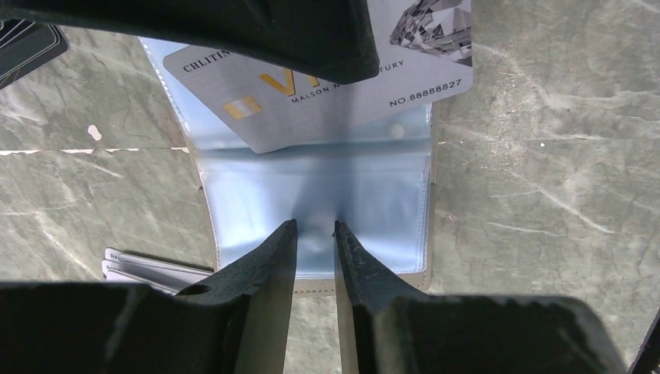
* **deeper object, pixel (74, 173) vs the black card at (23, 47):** Pixel (74, 173).
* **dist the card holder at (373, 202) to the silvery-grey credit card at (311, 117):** 4.6 cm.
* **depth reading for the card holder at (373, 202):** 14.5 cm.
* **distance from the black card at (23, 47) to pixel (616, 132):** 23.3 cm.
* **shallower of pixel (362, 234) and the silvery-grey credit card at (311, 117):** The silvery-grey credit card at (311, 117).
